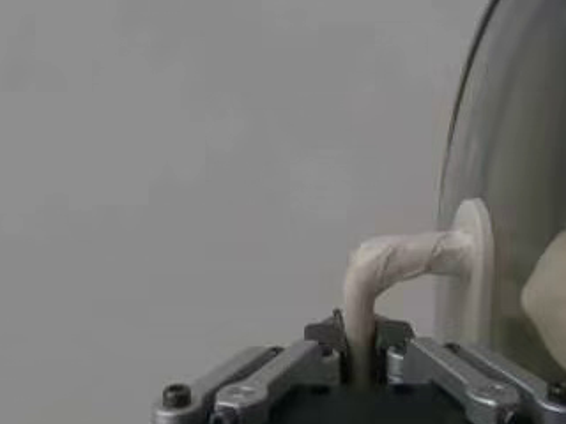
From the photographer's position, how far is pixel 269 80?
0.47m

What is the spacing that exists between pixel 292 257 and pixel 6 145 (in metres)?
0.24

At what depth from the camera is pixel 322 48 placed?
0.47 m

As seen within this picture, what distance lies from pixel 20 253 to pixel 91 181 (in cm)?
8.0

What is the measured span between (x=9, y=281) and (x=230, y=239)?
7.01 inches

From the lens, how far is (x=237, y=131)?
1.559 feet

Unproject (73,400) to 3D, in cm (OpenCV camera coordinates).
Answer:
(-16.9, 15.2, 48.7)

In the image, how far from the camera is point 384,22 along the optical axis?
0.47 meters

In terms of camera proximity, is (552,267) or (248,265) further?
(248,265)

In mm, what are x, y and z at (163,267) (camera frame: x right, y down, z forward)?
(-96, 45, 482)

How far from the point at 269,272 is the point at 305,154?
0.334 ft

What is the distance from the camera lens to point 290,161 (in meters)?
0.48

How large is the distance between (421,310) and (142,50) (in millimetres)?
333

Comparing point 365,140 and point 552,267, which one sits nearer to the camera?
point 552,267

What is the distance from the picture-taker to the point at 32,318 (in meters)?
0.48

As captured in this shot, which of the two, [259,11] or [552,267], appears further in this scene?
[259,11]

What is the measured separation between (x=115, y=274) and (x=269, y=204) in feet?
0.45

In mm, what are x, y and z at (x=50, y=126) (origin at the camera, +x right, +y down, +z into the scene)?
(-184, -68, 471)

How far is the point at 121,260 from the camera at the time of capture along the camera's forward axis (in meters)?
0.48

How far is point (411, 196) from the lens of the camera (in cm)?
47.8

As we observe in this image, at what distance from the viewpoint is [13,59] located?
0.47 metres
